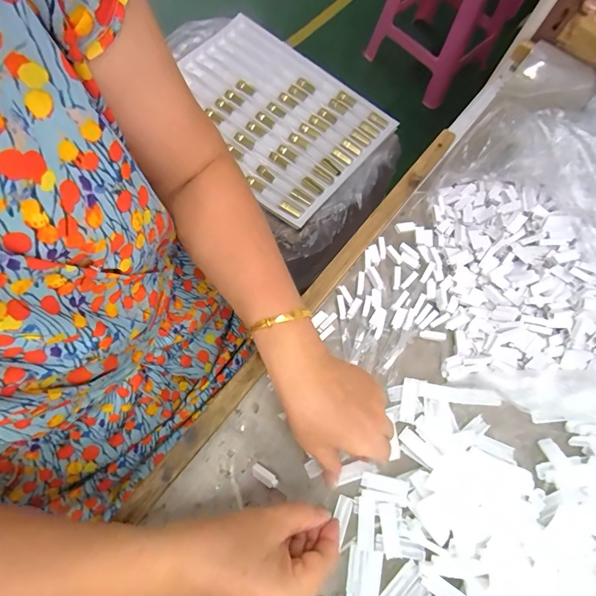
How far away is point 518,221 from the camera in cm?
40.0

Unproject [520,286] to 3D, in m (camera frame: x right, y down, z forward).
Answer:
(0.231, -0.011, 0.383)

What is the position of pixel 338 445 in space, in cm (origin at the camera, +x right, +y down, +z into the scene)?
(3.1, 11.4, 28.5)

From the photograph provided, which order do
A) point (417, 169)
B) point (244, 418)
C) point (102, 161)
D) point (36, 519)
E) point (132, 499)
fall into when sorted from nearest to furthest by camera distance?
1. point (102, 161)
2. point (36, 519)
3. point (132, 499)
4. point (244, 418)
5. point (417, 169)

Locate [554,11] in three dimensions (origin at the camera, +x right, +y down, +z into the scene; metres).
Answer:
(0.370, -0.413, 0.534)

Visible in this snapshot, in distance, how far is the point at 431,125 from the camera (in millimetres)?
1478

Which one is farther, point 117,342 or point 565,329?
point 565,329

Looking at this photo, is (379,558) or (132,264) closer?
(132,264)

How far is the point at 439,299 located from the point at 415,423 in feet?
0.432

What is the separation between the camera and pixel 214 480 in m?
0.333

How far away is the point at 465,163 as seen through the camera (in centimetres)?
41.8

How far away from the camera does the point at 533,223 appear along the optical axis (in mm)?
390

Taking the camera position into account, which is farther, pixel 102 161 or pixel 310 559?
pixel 310 559

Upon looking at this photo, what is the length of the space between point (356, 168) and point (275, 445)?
0.527m

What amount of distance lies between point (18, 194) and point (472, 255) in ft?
1.338

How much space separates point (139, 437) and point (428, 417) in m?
0.291

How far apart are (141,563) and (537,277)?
1.376 feet

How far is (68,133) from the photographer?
0.628 ft

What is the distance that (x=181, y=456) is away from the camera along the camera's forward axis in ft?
1.032

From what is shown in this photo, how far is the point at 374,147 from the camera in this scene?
0.720 m

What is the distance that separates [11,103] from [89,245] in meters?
0.075

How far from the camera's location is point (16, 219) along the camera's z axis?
7.11 inches

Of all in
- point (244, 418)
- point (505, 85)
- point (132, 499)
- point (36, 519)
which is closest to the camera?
point (36, 519)
